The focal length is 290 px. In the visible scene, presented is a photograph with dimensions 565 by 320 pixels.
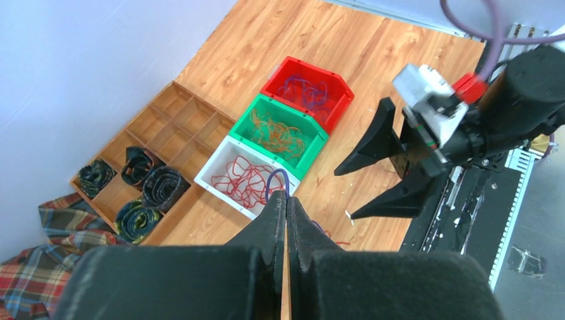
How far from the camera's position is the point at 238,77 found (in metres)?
0.780

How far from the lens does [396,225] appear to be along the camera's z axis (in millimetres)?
575

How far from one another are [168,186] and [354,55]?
0.561m

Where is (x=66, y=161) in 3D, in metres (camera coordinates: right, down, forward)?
(-0.494, -0.005, 0.636)

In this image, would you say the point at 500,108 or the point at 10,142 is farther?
the point at 10,142

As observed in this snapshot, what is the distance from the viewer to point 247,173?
0.654m

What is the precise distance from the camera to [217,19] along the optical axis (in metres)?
0.858

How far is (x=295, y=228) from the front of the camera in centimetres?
9.5

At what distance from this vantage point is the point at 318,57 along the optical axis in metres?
0.767

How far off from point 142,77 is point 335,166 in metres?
0.525

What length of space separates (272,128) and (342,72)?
0.237m

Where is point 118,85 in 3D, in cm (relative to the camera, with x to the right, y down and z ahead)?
(-39.8, -18.1, 66.9)

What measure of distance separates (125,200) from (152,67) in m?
0.339

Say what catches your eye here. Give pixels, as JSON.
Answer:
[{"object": "purple-blue cable", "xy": [276, 179]}]

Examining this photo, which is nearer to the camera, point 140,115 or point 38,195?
point 38,195

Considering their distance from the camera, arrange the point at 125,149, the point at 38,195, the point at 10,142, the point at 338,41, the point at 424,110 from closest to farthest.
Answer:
the point at 424,110, the point at 10,142, the point at 38,195, the point at 125,149, the point at 338,41

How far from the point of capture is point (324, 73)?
2.133 feet

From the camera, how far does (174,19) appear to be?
0.726 m
